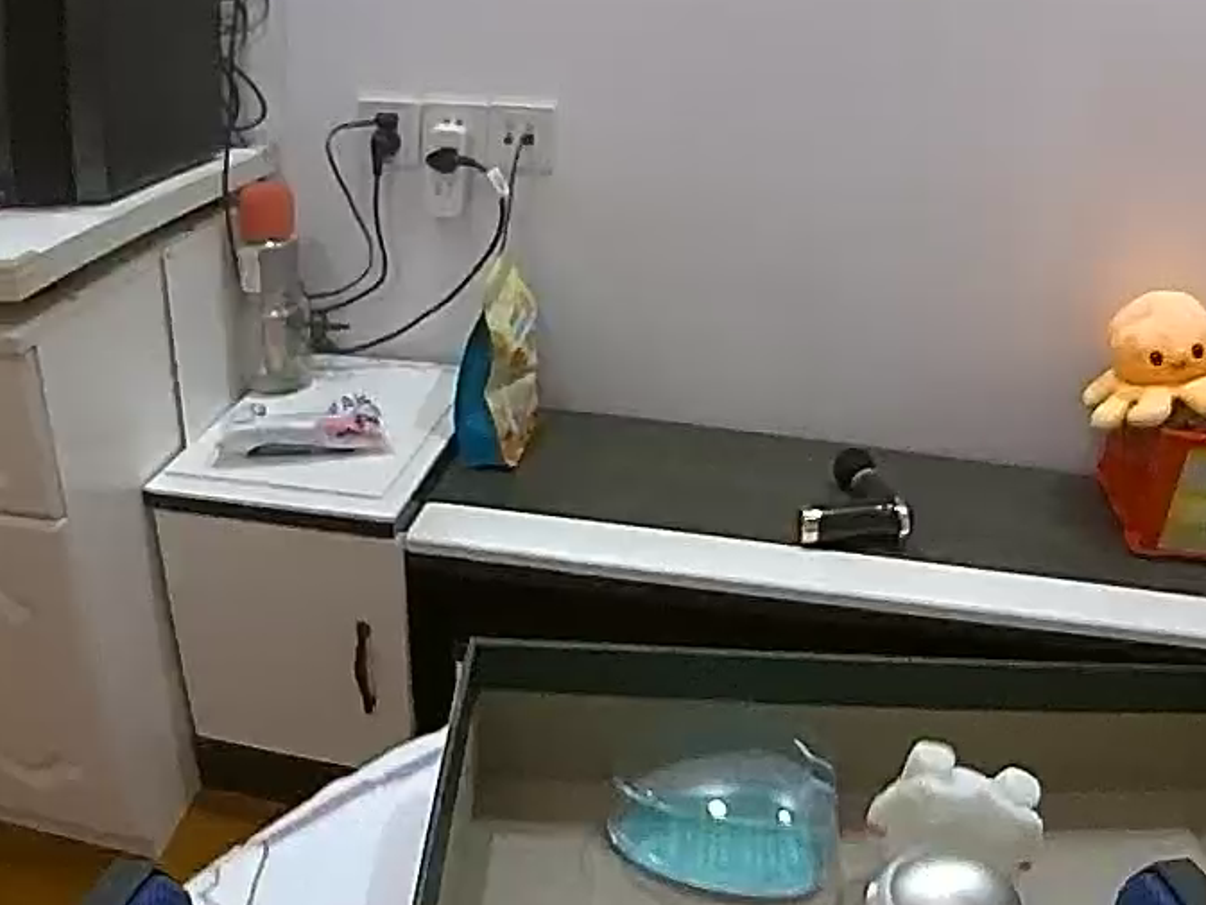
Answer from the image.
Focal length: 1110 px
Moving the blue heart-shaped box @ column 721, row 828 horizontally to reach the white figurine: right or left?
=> right
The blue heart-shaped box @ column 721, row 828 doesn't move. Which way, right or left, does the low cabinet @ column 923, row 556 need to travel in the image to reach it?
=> left
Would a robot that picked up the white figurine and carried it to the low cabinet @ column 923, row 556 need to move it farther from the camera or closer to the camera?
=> farther
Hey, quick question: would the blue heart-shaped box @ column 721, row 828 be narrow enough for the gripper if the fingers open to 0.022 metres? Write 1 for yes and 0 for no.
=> 0
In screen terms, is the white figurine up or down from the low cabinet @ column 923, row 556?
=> down
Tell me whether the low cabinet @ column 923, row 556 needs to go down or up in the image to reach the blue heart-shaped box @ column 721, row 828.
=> down
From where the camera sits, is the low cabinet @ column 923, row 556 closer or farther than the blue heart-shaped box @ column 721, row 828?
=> farther
